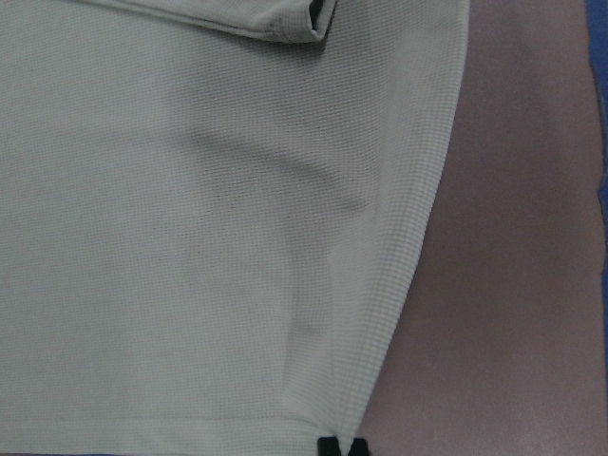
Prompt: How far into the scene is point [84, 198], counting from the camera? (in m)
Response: 0.271

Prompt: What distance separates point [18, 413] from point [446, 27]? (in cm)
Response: 34.3

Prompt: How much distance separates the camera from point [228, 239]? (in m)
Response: 0.254

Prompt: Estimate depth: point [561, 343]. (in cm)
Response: 22.1

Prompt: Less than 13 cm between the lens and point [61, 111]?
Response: no

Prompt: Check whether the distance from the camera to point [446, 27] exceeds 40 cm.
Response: no

